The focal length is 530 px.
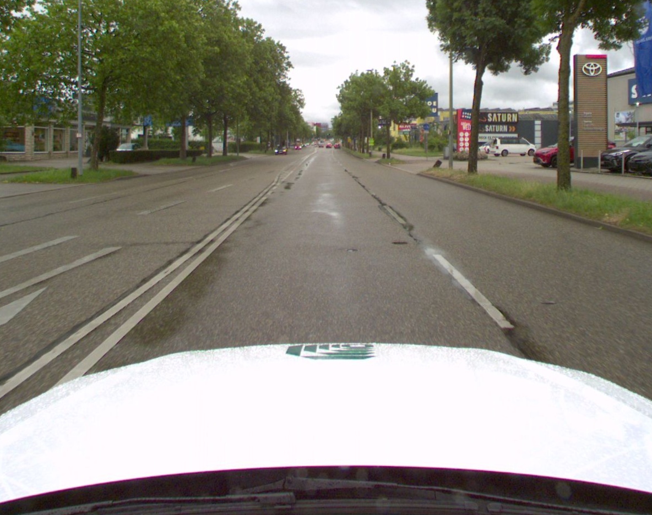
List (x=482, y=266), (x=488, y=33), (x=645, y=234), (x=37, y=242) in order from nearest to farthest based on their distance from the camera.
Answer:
(x=482, y=266)
(x=645, y=234)
(x=37, y=242)
(x=488, y=33)

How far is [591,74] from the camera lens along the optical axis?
24.9m

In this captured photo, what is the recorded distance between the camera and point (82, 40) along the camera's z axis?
950 inches

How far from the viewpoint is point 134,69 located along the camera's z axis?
97.0ft

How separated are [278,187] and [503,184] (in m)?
7.76

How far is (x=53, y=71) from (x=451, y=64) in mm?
18596

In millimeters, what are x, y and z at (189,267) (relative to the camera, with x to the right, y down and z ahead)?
(-1709, 101, 6871)

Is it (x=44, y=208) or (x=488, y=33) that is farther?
(x=488, y=33)

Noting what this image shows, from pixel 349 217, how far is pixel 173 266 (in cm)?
498

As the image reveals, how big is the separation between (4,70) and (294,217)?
935 inches

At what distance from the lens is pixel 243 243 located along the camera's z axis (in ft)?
27.9

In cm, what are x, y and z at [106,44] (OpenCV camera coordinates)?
(-1079, -1013, 2450)

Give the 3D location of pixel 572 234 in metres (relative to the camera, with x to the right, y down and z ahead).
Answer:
(4.01, -0.40, 8.81)

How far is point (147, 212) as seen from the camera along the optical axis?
12.7 meters

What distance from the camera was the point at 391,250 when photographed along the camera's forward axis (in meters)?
7.74

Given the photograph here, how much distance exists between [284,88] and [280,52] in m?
3.95

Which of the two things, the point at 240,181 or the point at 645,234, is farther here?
the point at 240,181

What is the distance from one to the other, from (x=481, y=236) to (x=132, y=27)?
2364 cm

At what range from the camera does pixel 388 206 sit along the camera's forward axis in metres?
12.9

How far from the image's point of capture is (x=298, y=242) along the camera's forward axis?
27.9ft

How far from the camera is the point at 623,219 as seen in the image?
908cm

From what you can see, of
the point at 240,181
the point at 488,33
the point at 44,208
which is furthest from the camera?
the point at 240,181

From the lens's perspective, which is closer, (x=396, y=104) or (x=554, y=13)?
(x=554, y=13)
